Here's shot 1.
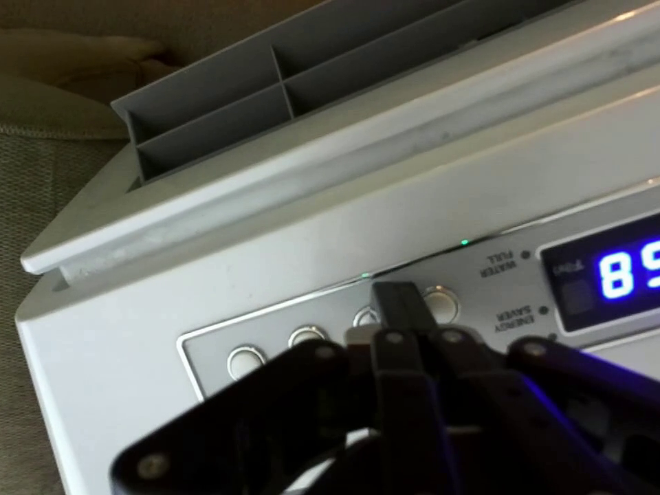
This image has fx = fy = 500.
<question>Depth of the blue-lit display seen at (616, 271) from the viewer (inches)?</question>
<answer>7 inches</answer>
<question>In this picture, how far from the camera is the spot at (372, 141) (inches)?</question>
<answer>7 inches</answer>
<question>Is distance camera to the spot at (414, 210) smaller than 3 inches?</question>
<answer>no</answer>
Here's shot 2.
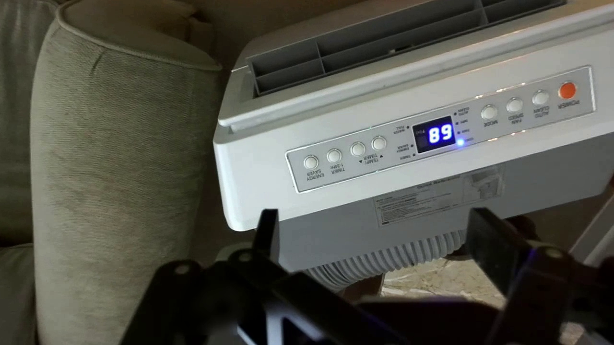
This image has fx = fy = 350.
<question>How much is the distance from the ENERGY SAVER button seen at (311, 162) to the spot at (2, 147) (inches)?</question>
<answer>30 inches</answer>
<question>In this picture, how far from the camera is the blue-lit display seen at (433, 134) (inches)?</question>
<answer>14 inches</answer>
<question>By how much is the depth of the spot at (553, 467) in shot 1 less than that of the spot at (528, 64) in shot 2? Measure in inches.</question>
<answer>11 inches</answer>
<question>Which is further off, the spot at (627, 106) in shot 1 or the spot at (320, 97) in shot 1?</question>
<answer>the spot at (320, 97) in shot 1</answer>
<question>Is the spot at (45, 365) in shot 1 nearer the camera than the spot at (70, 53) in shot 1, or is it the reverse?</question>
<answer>the spot at (45, 365) in shot 1</answer>
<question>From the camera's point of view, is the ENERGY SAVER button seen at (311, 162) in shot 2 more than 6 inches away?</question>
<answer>yes</answer>
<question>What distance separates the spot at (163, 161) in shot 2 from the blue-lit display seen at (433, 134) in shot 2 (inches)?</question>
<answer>15 inches</answer>
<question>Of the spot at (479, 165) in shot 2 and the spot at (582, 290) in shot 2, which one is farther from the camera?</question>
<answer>the spot at (479, 165) in shot 2</answer>
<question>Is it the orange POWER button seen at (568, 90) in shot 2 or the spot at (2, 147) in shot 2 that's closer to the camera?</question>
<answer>the orange POWER button seen at (568, 90) in shot 2</answer>
